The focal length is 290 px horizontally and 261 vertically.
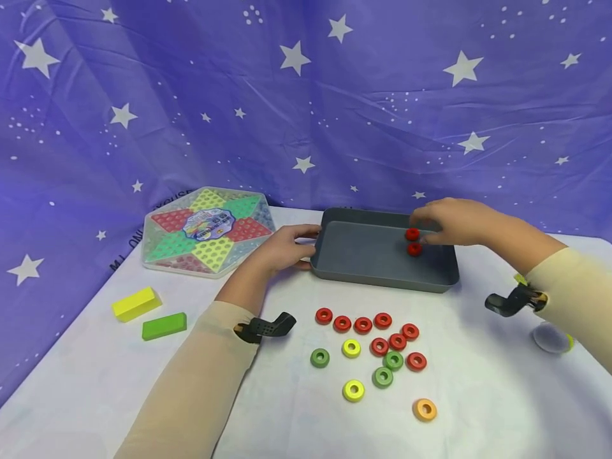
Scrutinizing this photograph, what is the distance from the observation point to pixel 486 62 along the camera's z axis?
362mm

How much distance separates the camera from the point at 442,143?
463 millimetres

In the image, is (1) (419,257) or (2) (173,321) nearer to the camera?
(2) (173,321)

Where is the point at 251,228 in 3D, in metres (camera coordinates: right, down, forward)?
(-0.113, -0.003, 0.634)

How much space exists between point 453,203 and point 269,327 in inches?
13.38

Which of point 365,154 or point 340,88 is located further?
point 365,154

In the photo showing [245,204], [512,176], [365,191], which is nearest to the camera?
[512,176]

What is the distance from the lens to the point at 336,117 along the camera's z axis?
1.579ft

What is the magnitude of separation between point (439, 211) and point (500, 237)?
9.8 centimetres

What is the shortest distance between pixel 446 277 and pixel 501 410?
229 mm

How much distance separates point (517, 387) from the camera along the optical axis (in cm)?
39.3

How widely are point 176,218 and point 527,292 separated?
0.651 m

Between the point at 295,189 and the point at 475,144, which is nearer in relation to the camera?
the point at 475,144

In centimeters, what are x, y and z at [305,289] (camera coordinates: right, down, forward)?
(0.0, 11.9, 52.7)

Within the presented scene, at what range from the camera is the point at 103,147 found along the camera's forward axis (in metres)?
0.530

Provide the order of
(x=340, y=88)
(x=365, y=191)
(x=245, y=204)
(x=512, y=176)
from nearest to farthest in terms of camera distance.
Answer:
1. (x=340, y=88)
2. (x=512, y=176)
3. (x=365, y=191)
4. (x=245, y=204)

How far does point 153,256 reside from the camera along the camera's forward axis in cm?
59.5

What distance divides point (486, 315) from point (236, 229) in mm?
512

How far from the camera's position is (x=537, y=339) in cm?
42.2

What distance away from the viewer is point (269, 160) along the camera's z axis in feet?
1.970

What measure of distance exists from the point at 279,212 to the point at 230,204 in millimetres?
117

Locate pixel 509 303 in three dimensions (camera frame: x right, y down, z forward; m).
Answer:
(0.269, 0.108, 0.358)

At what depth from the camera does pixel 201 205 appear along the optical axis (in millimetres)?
696
